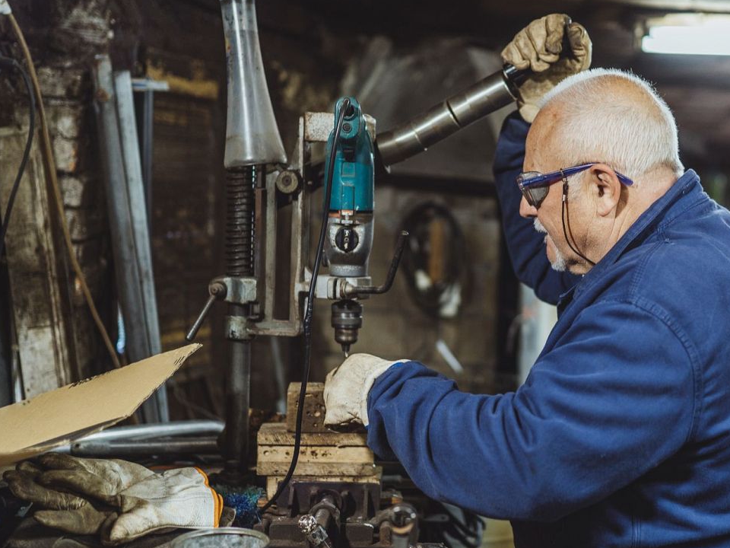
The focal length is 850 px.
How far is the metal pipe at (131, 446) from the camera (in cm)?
202.9
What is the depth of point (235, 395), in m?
1.909
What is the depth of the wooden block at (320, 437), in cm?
165.9
